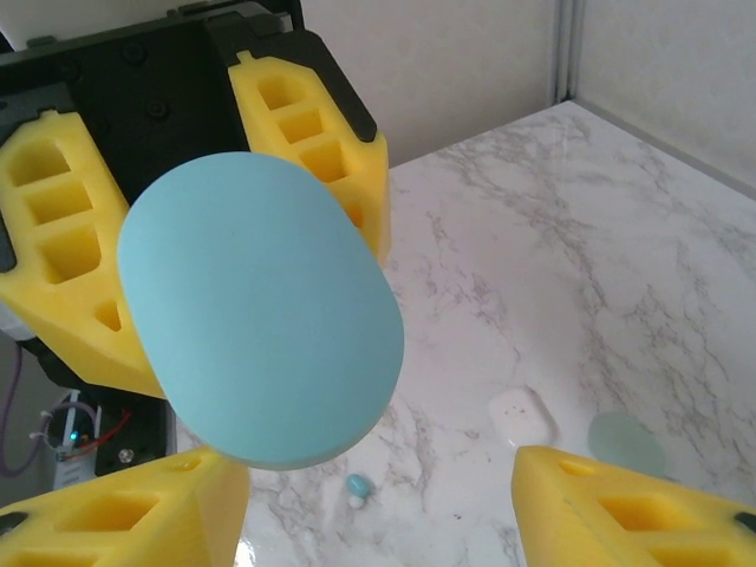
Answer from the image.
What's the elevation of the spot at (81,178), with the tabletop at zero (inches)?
14
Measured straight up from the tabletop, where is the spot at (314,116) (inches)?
14
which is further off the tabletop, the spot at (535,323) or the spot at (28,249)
spot at (28,249)
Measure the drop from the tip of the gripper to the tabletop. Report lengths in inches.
12
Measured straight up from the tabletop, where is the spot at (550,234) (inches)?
0
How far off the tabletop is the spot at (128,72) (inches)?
15
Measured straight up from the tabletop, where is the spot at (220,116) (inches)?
14
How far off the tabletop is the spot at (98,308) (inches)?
14
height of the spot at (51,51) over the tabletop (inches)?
15
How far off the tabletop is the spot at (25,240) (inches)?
14
